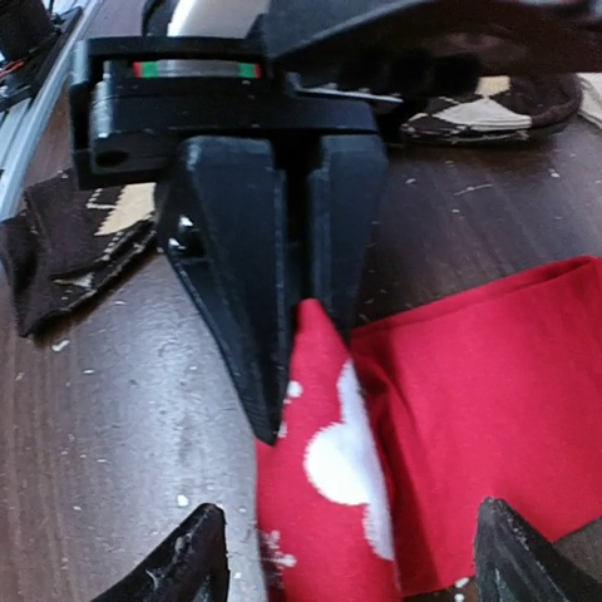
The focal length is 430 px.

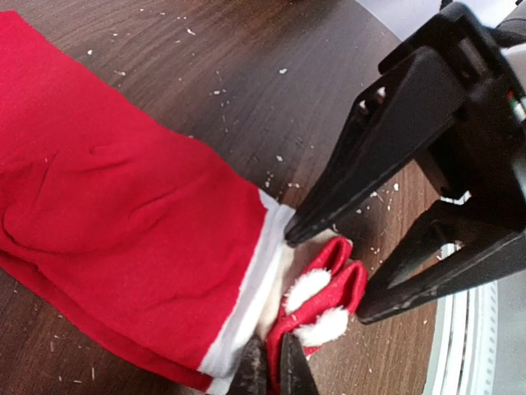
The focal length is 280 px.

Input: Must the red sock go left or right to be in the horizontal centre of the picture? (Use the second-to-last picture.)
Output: left
